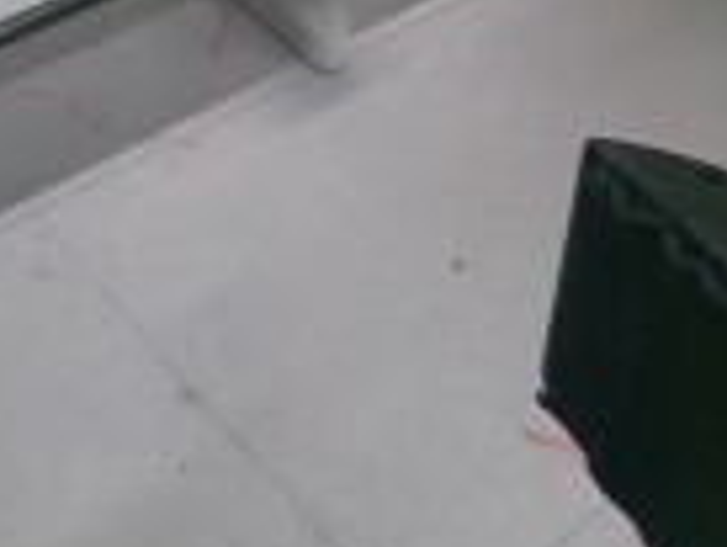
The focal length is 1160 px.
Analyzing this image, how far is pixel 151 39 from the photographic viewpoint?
22.2cm

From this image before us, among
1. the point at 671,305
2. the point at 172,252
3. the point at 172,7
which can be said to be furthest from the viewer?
the point at 172,7

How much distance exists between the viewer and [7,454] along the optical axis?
6.28 inches

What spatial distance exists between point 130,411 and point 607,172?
0.286 feet

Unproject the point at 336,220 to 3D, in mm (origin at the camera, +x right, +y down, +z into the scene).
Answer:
(-5, -9, 204)

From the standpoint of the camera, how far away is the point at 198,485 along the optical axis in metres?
0.165

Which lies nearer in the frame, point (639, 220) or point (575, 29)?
point (639, 220)

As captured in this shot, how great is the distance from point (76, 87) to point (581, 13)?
0.111 meters

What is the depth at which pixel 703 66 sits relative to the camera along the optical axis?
0.258 metres

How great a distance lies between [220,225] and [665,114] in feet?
0.321

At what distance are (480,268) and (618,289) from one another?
98 mm

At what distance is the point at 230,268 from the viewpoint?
0.629ft

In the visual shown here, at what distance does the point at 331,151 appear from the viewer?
0.215m

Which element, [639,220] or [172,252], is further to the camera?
[172,252]

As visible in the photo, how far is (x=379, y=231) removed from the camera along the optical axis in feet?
0.674

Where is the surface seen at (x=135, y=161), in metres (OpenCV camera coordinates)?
(-0.041, -0.020, 0.201)

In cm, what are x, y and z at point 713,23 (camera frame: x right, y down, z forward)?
(7.2, -5.3, 26.9)

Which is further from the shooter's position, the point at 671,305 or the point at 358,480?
the point at 358,480

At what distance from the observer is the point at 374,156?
0.216 m

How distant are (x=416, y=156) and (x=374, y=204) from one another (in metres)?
0.016

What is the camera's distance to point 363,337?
0.190 m

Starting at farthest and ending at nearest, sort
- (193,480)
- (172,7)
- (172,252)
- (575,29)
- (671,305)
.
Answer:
(575,29) > (172,7) > (172,252) > (193,480) > (671,305)

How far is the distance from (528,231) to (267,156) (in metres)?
0.048
